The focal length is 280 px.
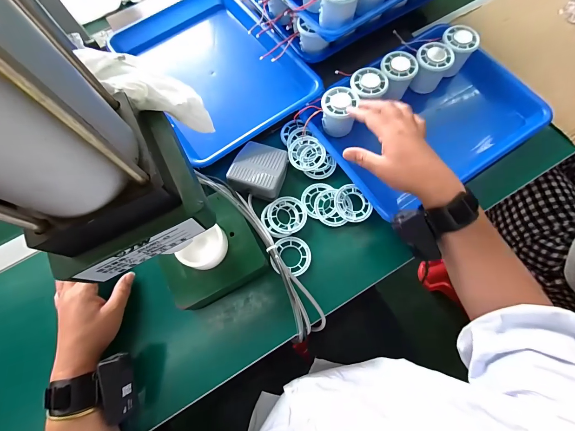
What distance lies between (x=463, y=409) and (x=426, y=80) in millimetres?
469

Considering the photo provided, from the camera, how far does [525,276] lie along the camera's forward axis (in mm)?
334

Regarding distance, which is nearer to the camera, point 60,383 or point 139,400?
point 60,383

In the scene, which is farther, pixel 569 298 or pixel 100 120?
pixel 569 298

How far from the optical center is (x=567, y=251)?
577 millimetres

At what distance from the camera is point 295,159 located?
0.44 meters

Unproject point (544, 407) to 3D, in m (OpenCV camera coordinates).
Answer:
(0.208, 0.155, 0.228)

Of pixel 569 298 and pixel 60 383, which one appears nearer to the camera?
pixel 60 383

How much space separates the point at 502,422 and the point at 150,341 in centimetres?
41.5

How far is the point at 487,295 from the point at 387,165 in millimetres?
194

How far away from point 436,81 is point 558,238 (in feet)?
1.46

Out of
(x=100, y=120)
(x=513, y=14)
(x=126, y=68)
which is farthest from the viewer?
(x=513, y=14)

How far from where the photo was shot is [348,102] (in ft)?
1.39

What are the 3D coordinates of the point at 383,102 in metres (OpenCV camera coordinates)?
(0.126, -0.150, 0.372)

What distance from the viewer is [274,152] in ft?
1.44

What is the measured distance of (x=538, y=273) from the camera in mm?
627

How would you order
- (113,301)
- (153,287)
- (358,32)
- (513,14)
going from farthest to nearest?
(513,14), (358,32), (153,287), (113,301)

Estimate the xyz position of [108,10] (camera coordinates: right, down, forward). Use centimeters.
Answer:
(-38.1, -43.6, 59.8)

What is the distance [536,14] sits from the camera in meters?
0.54

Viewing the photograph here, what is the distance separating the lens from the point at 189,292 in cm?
35.7

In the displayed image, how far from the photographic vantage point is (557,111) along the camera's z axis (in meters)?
0.49

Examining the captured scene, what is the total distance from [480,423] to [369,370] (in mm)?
145

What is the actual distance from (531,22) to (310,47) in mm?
445
